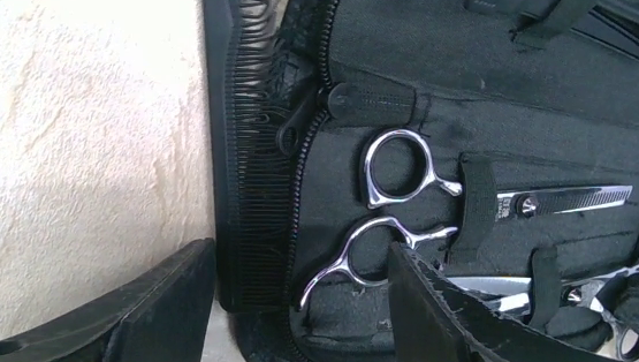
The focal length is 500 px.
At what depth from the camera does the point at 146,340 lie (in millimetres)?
91

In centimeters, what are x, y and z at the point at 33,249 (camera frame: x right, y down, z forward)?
(-7.5, 1.8, 13.1)

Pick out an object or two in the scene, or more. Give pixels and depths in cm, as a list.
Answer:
- comb (233, 121): 14.2 cm
- tabletop (2, 121): 12.2 cm

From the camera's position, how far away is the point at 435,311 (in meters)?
0.091

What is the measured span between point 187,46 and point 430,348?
3.98 inches

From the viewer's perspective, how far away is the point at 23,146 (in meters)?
0.125

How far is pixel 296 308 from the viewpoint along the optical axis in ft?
0.523

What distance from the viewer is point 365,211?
165 mm

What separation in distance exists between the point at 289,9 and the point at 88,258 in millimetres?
89

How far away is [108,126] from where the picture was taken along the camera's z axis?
0.133m

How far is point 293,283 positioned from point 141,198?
0.053 meters

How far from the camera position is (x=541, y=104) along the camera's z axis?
0.624ft

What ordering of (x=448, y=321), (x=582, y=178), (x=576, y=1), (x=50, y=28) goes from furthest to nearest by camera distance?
(x=582, y=178) → (x=576, y=1) → (x=50, y=28) → (x=448, y=321)

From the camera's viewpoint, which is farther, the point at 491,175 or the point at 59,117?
the point at 491,175

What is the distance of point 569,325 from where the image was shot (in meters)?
0.229

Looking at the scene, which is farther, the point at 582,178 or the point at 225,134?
the point at 582,178

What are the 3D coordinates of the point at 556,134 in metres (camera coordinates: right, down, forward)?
(0.097, -0.019, 0.199)

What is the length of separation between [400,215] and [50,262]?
10.8cm
